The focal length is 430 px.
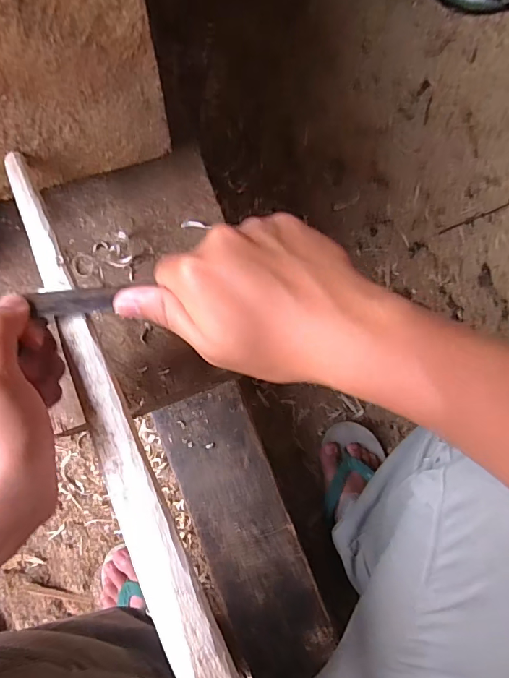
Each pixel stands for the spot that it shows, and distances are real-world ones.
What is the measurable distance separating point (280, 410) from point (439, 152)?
1.781 feet

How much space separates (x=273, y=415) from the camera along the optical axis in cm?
63.7

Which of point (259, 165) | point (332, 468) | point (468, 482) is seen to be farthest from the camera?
point (259, 165)

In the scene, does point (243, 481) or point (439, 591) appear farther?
point (243, 481)

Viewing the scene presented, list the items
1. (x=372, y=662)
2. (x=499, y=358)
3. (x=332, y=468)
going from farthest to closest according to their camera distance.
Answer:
(x=332, y=468) → (x=372, y=662) → (x=499, y=358)

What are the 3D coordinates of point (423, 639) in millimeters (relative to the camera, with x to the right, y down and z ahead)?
(135, 239, 293)

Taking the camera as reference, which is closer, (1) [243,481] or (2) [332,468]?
(1) [243,481]

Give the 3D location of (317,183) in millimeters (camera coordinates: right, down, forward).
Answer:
(99, -224, 732)

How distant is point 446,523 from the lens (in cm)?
28.0

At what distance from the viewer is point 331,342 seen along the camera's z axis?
221mm

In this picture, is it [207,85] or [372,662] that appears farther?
[207,85]

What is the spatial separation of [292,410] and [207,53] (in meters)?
0.546

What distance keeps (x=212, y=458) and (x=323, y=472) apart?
0.189 m

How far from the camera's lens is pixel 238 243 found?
0.774ft

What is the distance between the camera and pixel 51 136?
28.9 centimetres

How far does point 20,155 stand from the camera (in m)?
0.286

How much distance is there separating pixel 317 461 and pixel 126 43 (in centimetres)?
51.9

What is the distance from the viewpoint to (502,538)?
255mm

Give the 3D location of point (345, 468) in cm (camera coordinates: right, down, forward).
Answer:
(13.6, 19.8, 60.4)

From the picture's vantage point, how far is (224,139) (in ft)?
2.340

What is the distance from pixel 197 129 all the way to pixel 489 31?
0.580 metres

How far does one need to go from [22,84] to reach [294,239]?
161mm

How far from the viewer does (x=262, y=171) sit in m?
0.719
